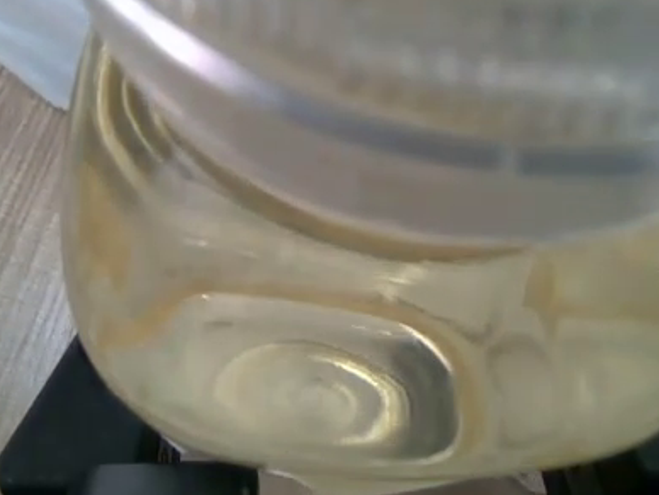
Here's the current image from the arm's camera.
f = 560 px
Q1. 40 cm: is the point at x=28, y=109 farther than that from the camera? Yes or no?
A1. No.

Q2. how far away is the point at x=9, y=276 from the camera in this shot
Reply in plain English.
A2. 22.5 cm from the camera.

Q3. how far away is the point at x=50, y=281 from the camera in this shot
Reply in plain English.
A3. It's about 23.6 cm away.

Q4. What depth would a depth sensor at the camera report for the point at x=39, y=43? Reply in plain English.
A4. 23.7 cm, roughly.

Q5. Less than 30 cm between the lens and the point at x=63, y=39? Yes or no?
A5. Yes.

Q6. The point at x=63, y=39 from the point at x=28, y=109, distance? Reply in plain English.
A6. About 4.6 cm apart.

